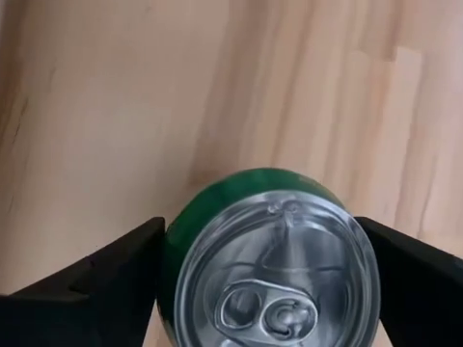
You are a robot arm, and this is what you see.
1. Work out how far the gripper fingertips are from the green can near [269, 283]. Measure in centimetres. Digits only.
3.4
